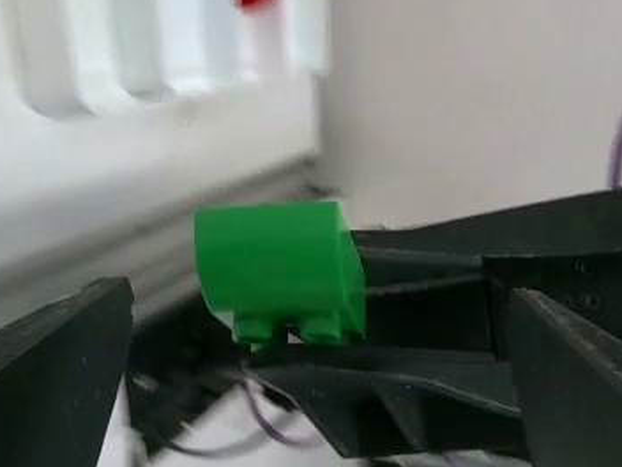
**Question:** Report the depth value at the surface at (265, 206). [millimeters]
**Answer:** 157 mm

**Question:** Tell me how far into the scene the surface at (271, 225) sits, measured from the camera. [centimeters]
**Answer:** 15.5 cm

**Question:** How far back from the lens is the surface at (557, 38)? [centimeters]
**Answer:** 66.2 cm

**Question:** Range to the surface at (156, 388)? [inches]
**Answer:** 20.2 in

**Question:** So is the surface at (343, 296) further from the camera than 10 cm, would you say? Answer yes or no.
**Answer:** Yes

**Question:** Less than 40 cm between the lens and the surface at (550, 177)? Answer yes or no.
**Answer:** No

